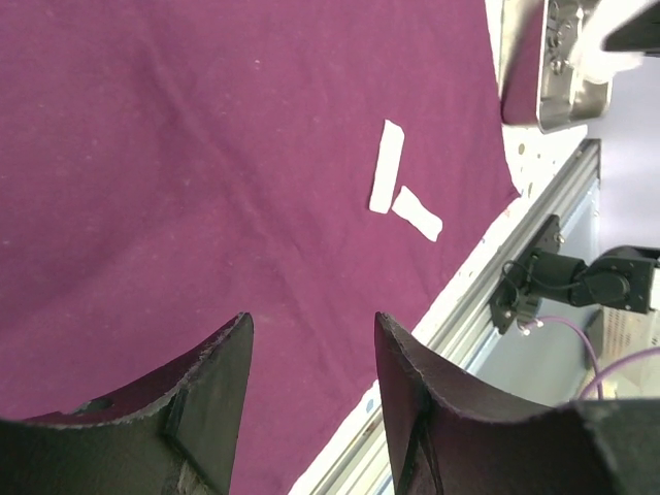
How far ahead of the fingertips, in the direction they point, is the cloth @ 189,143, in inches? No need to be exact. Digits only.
4
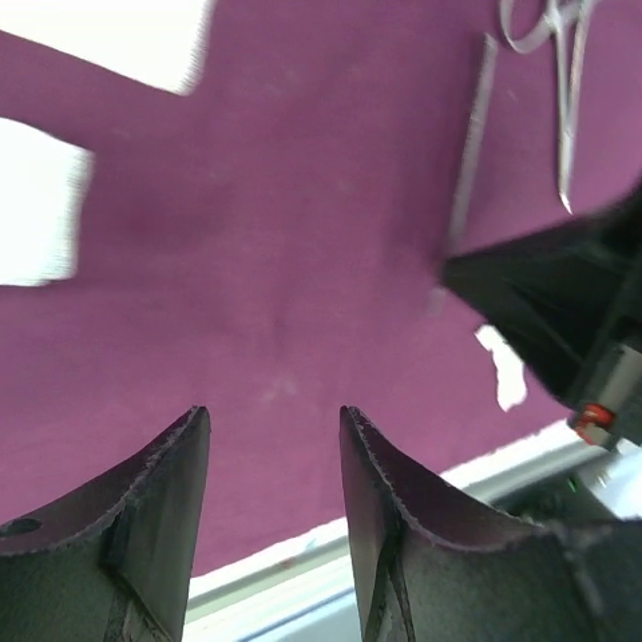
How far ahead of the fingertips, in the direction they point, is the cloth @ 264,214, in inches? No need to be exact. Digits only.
3
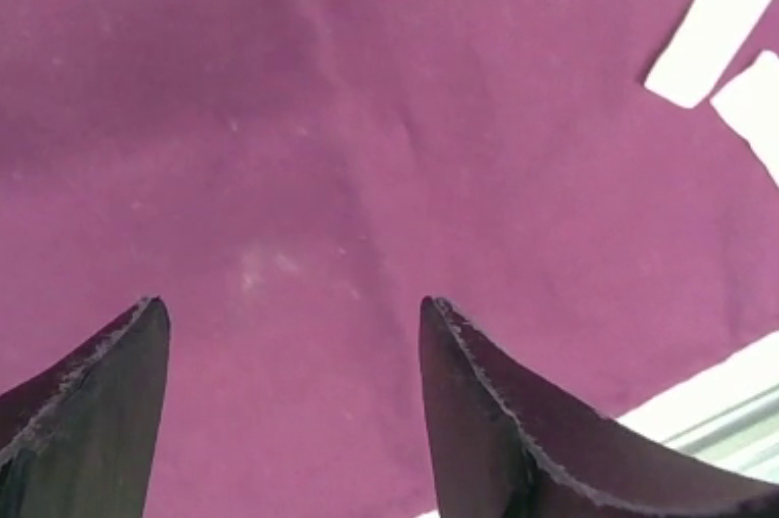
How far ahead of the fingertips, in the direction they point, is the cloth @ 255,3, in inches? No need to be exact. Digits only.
3
